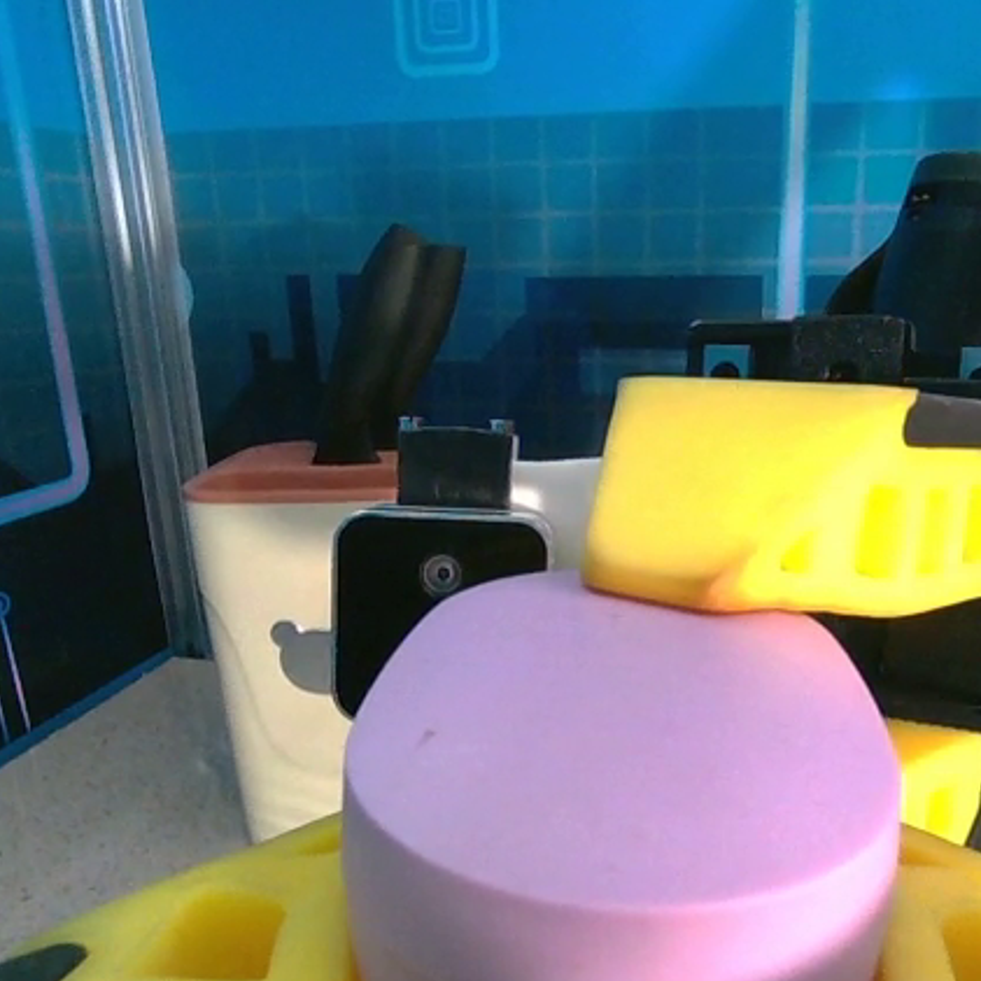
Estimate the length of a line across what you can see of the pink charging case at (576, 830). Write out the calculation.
Physical span ≈ 3.6 cm
Edge pixels: (343, 830), (898, 830)
Span in the image = 898 - 343 = 555 px
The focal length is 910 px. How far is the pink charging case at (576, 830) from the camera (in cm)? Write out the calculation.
Distance = focal length * physical span / span in the image = 910 * 3.6 / 555 = 5.9 cm
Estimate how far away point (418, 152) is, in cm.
66.0
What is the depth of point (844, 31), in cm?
58.5
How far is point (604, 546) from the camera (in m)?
0.086
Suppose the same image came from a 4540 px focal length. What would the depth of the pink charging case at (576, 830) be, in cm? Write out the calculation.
Distance = focal length * physical span / span in the image = 4540 * 3.6 / 555 = 29.4 cm
